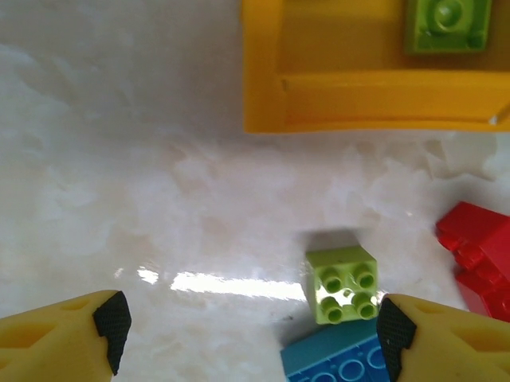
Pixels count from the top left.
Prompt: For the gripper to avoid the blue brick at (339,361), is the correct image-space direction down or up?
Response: Up.

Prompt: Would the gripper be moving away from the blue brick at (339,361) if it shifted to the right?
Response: No.

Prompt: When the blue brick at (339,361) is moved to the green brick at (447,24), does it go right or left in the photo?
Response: Right.

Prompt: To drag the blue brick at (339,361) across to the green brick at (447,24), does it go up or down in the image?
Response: Up.

